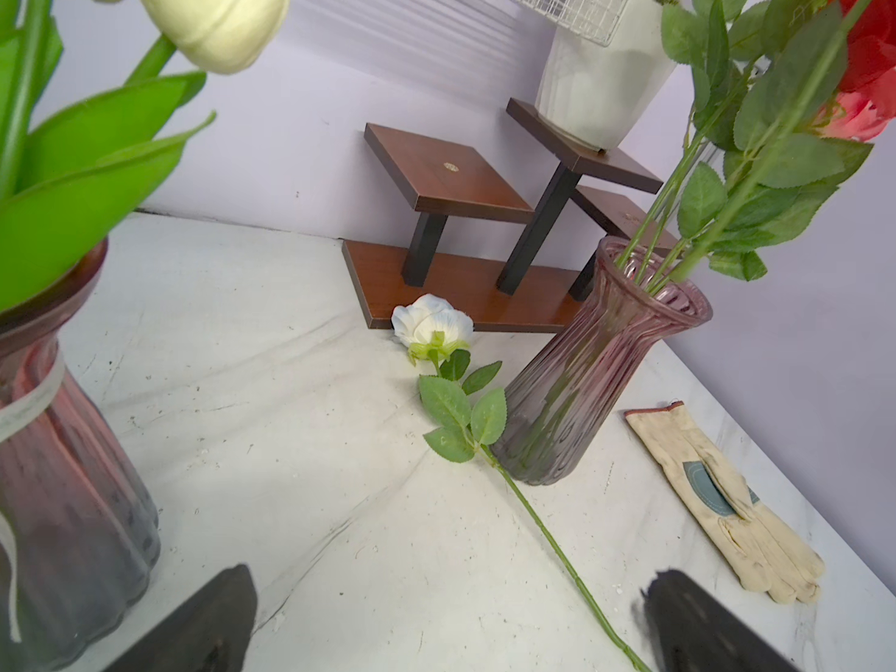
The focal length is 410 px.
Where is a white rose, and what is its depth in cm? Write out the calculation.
Position in the image: (430, 321)
Opposite edges: (403, 345), (460, 311)
Apparent size = √((460 − 403)² + (345 − 311)²) = 66 px
Actual size ≈ 7.3 cm
Depth = focal length × actual size / apparent size = 410 × 7.3 / 66 = 45.3 cm
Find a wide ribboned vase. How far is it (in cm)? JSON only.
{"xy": [7, 507], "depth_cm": 13.8}
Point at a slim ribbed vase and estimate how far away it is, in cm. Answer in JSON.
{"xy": [589, 379], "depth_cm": 34.0}
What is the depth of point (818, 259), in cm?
59.6
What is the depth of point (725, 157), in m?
0.32
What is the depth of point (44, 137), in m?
0.12
